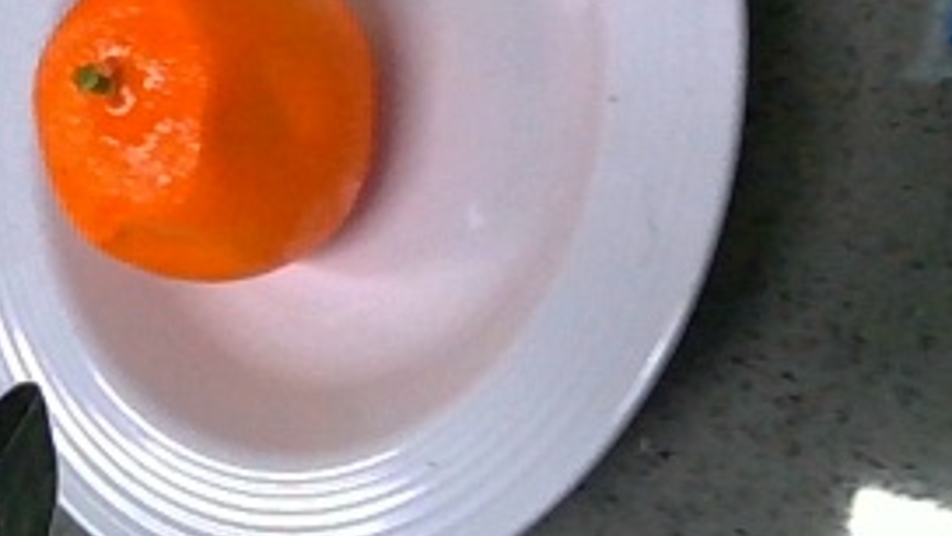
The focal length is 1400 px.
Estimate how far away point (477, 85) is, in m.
0.310
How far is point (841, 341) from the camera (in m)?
0.264
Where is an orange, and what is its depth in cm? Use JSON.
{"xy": [204, 82], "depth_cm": 28.1}
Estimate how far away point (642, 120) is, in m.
0.259
